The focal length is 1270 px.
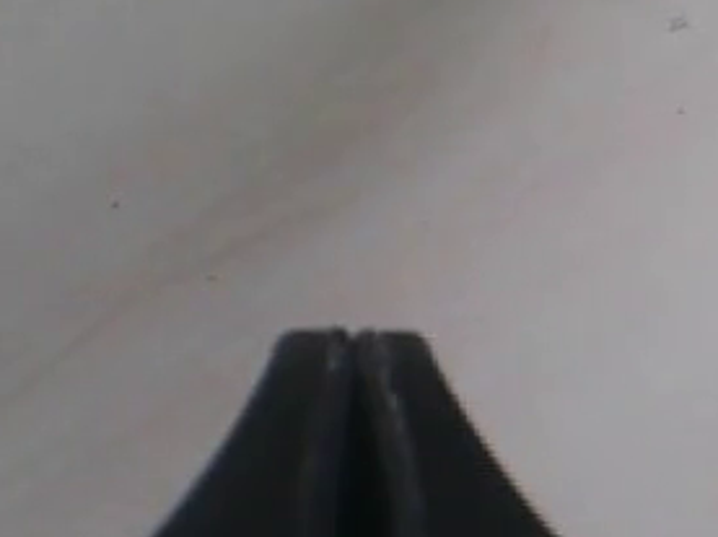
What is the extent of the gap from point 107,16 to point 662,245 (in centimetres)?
13.8

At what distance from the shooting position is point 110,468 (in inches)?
11.40

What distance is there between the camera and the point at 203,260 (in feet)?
0.95

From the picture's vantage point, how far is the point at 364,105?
0.29 metres

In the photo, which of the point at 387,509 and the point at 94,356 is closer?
the point at 387,509

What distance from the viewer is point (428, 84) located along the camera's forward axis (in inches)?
11.44

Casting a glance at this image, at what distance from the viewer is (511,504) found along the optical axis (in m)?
0.09

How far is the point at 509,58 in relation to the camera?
11.50 inches

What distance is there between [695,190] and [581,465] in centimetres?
6.8

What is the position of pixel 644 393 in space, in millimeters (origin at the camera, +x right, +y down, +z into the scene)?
(65, 28, 301)

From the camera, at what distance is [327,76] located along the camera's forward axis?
0.29 meters

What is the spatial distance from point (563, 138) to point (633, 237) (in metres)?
0.03

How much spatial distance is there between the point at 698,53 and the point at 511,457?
0.10 m

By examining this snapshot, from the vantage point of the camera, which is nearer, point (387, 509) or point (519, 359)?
point (387, 509)

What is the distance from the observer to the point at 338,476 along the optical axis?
0.10 m

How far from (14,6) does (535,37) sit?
0.390 feet

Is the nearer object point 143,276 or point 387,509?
point 387,509

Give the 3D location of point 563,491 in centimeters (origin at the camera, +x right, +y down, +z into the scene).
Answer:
(4.6, 5.0, 30.1)

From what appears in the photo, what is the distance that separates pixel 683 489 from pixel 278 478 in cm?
22.9

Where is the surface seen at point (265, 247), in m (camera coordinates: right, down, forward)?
(-0.021, -0.005, 0.289)

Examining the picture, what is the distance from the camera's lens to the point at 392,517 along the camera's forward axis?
8.8 centimetres
